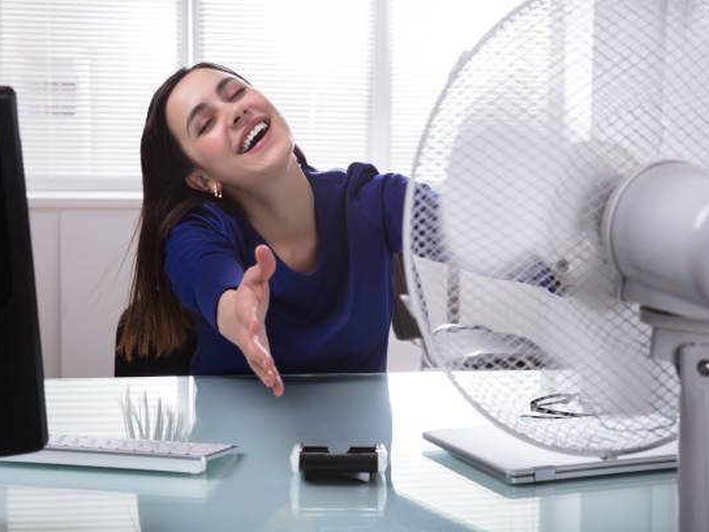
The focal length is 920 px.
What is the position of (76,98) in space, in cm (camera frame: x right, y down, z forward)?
(-109, -66, 360)

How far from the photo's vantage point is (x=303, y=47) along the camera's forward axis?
367 cm

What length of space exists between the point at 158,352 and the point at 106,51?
1.99 meters

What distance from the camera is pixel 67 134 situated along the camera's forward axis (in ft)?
11.8

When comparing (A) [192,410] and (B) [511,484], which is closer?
(B) [511,484]

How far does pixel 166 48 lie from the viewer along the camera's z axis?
143 inches

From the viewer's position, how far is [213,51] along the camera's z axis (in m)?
3.64

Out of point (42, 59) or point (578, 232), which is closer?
point (578, 232)

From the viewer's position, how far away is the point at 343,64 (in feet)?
12.3

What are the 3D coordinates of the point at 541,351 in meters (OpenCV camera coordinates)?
(0.16, 0.07, 0.81)

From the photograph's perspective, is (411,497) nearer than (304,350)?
Yes

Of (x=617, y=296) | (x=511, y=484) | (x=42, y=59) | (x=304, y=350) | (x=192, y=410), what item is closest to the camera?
(x=617, y=296)

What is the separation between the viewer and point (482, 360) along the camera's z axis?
71 centimetres

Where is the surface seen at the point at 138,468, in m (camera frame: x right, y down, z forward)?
(-0.23, 0.21, 0.97)

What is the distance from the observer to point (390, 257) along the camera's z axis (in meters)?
2.00

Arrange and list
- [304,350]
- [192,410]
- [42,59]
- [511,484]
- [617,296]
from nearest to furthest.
[617,296], [511,484], [192,410], [304,350], [42,59]

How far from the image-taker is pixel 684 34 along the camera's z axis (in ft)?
2.56

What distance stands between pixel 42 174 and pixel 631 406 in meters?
3.18

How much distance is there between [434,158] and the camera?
78 cm

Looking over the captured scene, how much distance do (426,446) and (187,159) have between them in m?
1.05

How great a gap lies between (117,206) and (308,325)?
69.6 inches

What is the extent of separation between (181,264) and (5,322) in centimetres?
95

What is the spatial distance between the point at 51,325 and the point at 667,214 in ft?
10.1
